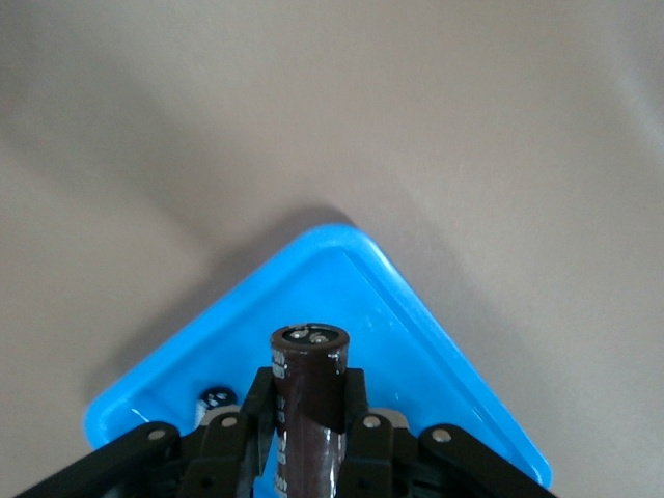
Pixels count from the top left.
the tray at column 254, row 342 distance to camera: 0.313 metres.
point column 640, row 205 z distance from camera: 0.309 metres.
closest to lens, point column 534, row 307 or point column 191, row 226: Point column 191, row 226.
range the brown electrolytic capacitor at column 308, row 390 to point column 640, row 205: 0.311 metres.
